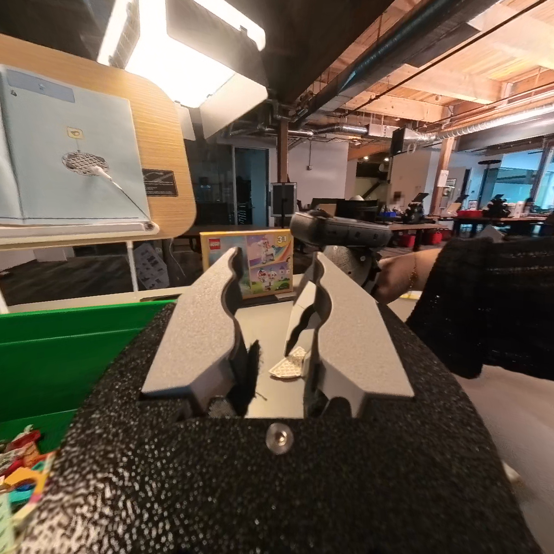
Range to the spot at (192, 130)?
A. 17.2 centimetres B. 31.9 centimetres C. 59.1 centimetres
C
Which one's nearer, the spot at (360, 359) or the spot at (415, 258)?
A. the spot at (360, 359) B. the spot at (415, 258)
A
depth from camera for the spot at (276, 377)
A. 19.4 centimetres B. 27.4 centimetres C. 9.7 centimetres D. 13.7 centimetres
B
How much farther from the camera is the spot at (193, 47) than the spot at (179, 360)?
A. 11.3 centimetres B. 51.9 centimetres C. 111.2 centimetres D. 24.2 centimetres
D
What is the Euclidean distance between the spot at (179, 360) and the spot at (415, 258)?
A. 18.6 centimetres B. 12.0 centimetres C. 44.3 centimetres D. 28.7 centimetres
D
